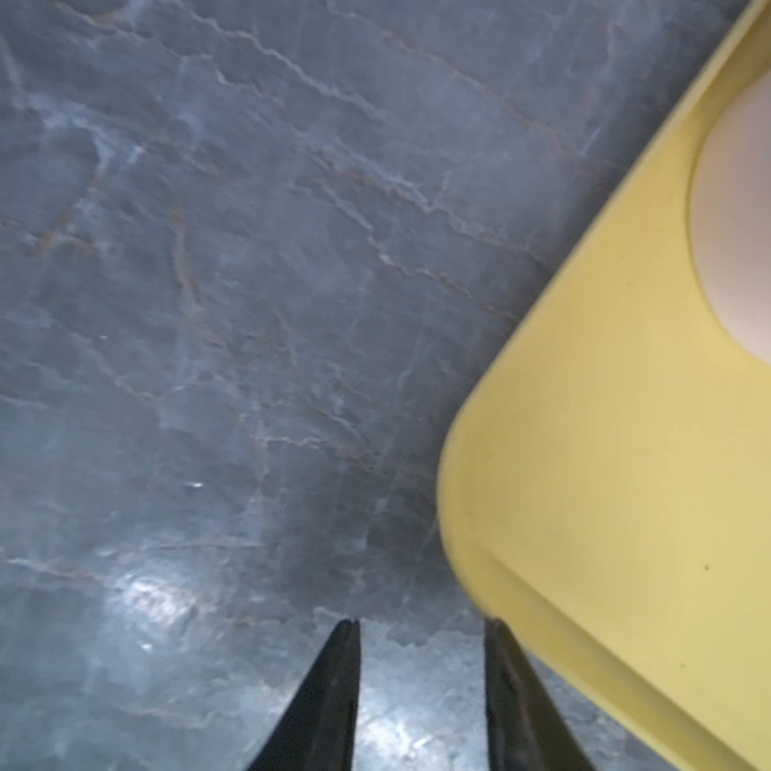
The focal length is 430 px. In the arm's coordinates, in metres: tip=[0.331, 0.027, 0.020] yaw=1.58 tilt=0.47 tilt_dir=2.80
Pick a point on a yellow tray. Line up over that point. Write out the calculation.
Yellow tray: pixel (744, 534)
Where the gripper would land: (406, 601)
Offset right in the picture ≈ 0.100 m
Offset up in the picture ≈ 0.011 m
Picture right, in the arm's axes = (cos(yaw), sin(yaw)) = (cos(1.58), sin(1.58)) = (-0.009, 1.000)
Picture up, in the arm's axes = (-sin(yaw), cos(yaw)) = (-1.000, -0.009)
Move = offset right × picture right + offset up × picture up = 0.100 × (-0.009, 1.000) + 0.011 × (-1.000, -0.009) = (-0.012, 0.100) m
Goal = tip + move = (0.331, 0.027) + (-0.012, 0.100) = (0.319, 0.127) m
Distance to move = √((-0.012)² + 0.100²) = 0.101 m
Lined up to begin with (within 0.02 m)? 0.101 ≥ 0.02, so no
